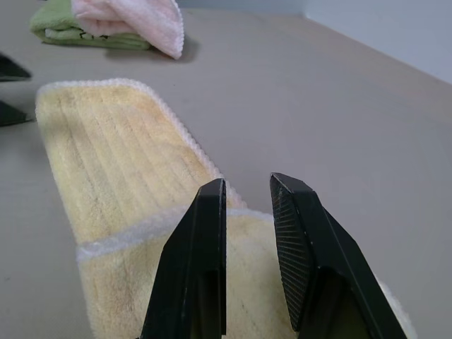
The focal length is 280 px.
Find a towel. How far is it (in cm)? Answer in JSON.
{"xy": [156, 19], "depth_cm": 38.8}
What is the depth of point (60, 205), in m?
0.19
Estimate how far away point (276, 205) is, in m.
0.09
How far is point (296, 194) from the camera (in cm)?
7.6
